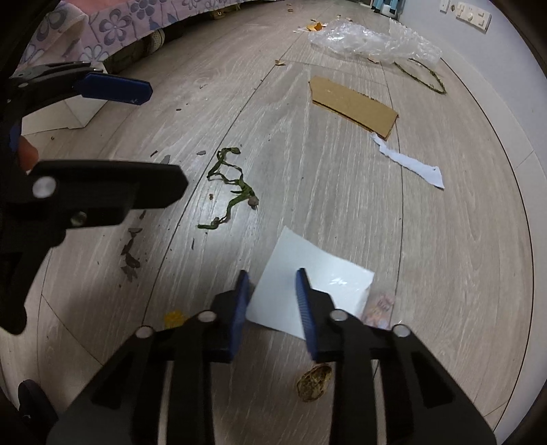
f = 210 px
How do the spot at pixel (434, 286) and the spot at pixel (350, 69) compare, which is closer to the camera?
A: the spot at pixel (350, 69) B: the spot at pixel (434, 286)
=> B
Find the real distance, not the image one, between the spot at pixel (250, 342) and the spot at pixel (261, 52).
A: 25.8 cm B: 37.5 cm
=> B
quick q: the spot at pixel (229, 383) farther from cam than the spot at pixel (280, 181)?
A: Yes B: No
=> B
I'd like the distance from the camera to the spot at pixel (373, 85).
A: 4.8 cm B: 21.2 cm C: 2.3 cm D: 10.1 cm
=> B
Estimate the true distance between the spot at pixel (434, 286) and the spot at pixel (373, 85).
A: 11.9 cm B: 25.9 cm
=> B
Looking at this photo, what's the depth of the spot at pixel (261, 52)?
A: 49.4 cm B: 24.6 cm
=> B
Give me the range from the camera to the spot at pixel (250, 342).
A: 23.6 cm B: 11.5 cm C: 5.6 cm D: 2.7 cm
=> B
